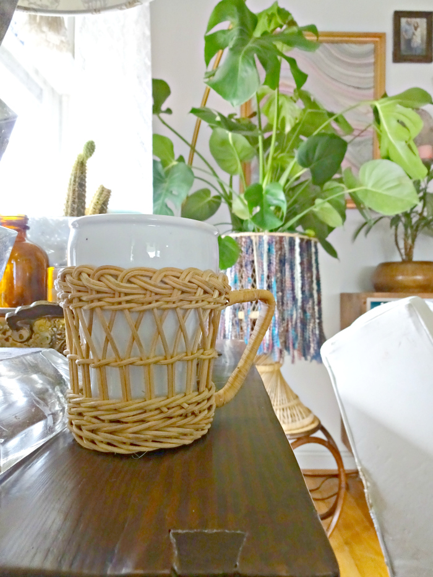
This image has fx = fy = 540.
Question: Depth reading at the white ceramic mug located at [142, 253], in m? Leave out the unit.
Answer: 0.29

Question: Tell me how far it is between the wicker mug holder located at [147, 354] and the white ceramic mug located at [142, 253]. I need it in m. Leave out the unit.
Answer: 0.06

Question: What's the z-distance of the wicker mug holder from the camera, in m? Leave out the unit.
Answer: 0.29

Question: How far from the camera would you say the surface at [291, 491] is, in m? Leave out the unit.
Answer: 0.26

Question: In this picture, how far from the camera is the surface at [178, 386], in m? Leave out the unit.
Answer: 0.30

